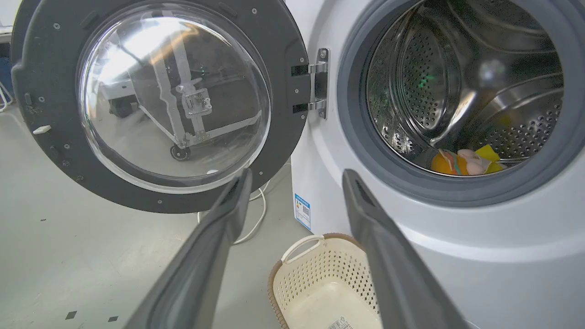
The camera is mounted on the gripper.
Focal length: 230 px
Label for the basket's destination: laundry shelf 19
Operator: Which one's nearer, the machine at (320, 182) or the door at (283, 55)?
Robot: door
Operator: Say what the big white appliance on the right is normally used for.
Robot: washing clothes
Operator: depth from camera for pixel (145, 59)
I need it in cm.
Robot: 30.5
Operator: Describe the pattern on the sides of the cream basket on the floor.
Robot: rows of small holes
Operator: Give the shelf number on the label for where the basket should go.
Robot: 19
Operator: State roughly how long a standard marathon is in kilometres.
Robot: about 42 km
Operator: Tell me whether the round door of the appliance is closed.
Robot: no, it's open
